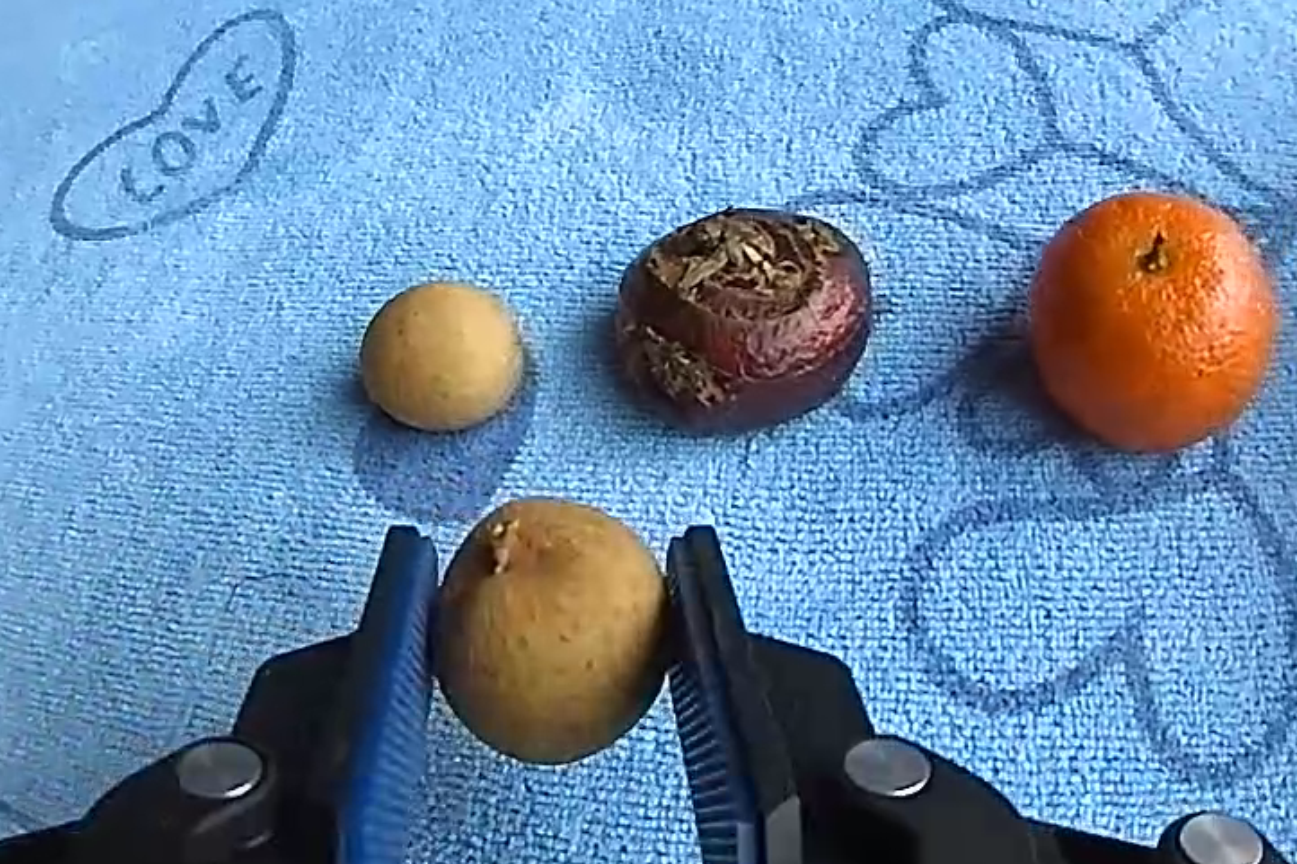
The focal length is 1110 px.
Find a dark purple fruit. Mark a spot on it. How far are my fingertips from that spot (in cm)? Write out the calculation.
Where the fingertips would meet: at (550, 589), depth ≈ 12.9 cm
Dark purple fruit: at (737, 320), depth ≈ 16.2 cm
Ahead = object depth - fingertip depth = 16.2 - 12.9 = 3.3 cm
Right of the fingertips ≈ 2.8 cm
Down from the fingertips ≈ -3.1 cm
Straight-line distance = √(ahead² + right² + down²) = √(3.3² + 2.8² + (-3.1)²) = 5.3 cm
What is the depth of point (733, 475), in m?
0.17
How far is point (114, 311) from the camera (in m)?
0.23
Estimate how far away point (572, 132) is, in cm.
23.3
